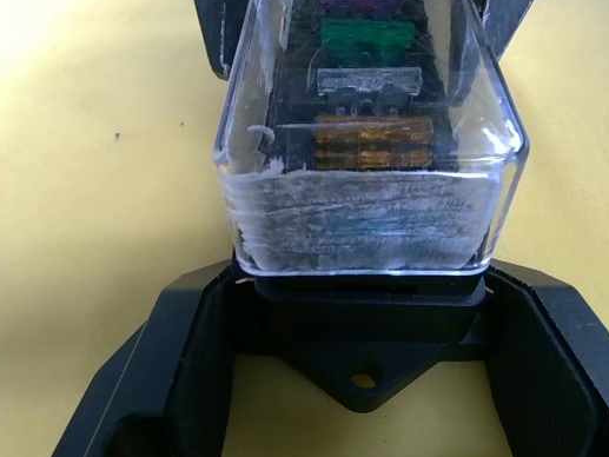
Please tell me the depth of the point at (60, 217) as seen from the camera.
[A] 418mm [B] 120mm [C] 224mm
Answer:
B
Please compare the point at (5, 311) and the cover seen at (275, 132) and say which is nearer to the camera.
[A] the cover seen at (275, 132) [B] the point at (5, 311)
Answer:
A
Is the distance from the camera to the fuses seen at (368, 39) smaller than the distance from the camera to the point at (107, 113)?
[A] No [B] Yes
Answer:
B
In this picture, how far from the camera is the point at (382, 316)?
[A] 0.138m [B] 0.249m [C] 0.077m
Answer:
C
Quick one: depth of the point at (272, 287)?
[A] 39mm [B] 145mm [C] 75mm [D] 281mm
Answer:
C
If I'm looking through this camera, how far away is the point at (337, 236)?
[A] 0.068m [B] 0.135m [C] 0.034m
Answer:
A
